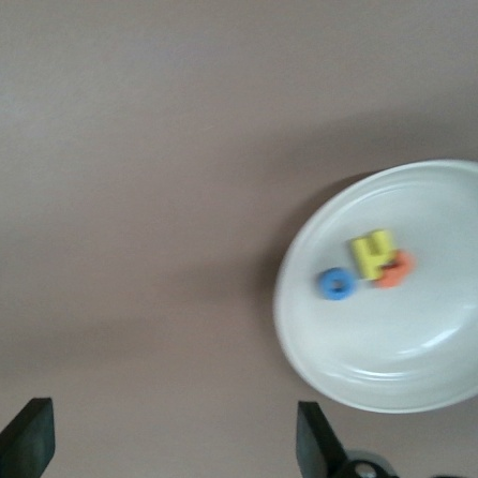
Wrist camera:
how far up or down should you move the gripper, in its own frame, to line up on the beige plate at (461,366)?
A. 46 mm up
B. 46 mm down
B.
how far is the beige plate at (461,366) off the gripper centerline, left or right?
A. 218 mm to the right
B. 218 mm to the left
A.
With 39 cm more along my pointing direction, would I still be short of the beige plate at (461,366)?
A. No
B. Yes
A.
